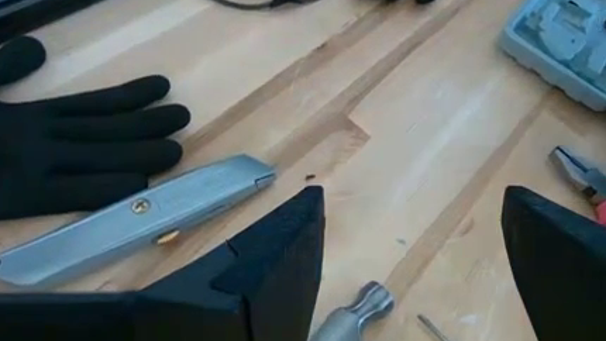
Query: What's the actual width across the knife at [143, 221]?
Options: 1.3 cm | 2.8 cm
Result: 2.8 cm
